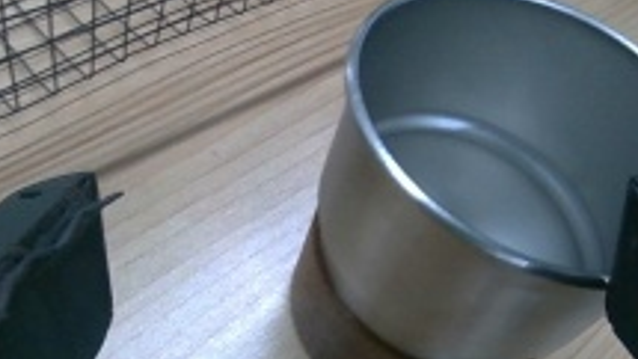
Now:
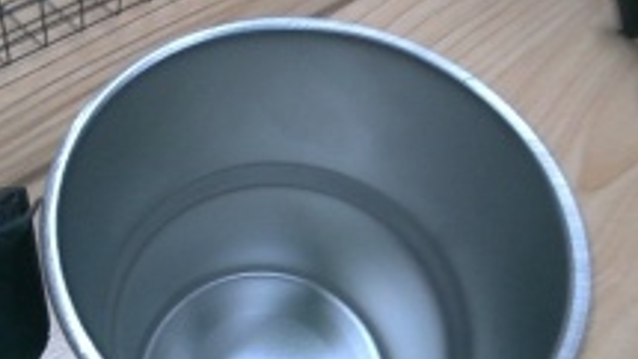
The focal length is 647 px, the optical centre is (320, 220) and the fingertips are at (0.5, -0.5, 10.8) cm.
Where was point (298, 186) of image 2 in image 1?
[450, 136]
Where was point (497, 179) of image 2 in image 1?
out of view
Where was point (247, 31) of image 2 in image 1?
out of view
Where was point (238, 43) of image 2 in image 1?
[445, 0]
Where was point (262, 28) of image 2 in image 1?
out of view
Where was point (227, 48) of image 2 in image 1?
[435, 5]
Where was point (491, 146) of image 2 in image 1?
out of view
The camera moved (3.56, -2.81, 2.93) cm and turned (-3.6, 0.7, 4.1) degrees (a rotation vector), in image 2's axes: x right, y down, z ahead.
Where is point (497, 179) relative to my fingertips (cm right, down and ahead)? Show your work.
Match in image 1: out of view, so can't triangulate
Estimated depth: about 10.6 cm
Right of the camera = (x - centre x) * depth / focal length = (497 - 320) * 10.6 / 647 = 2.9 cm
Down from the camera = (y - centre y) * depth / focal length = (179 - 220) * 10.6 / 647 = -0.7 cm
Offset = (right, down, depth) - fingertips = (2.9, -0.7, 10.6) - (0.5, -0.5, 10.8) = (2.4, -0.2, -0.2) cm
If I closed now, would that point be between the fingertips? maybe
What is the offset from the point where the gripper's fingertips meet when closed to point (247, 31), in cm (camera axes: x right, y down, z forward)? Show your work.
Match in image 1: out of view, so can't triangulate
Estimated depth: about 9.7 cm
Right of the camera = (x - centre x) * depth / focal length = (247 - 320) * 9.7 / 647 = -1.1 cm
Down from the camera = (y - centre y) * depth / focal length = (31 - 220) * 9.7 / 647 = -2.8 cm
Offset = (right, down, depth) - fingertips = (-1.1, -2.8, 9.7) - (0.5, -0.5, 10.8) = (-1.6, -2.3, -1.1) cm
If I closed now, would that point be between the fingertips? no
